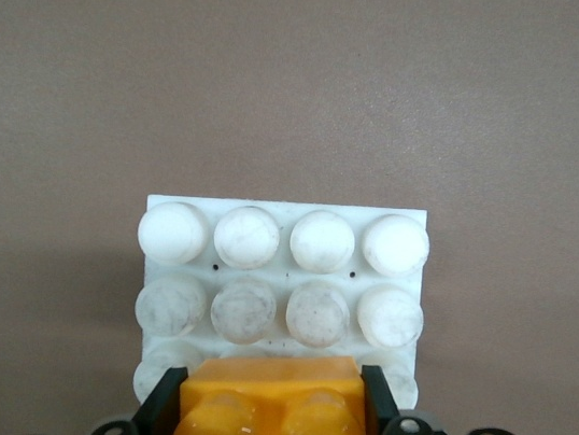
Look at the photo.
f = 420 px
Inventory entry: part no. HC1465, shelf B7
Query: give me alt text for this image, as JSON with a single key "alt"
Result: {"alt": "Wrist camera view of a gripper holding an orange-yellow block above a white board with round studs, on a brown surface"}
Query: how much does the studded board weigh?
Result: Can't tell its weight from a photo.
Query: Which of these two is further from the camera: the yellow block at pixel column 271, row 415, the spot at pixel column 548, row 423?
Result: spot at pixel column 548, row 423
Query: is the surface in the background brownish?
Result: Yes, it's brown.
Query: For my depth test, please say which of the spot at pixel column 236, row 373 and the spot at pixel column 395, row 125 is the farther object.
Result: spot at pixel column 395, row 125
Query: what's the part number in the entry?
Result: HC1465
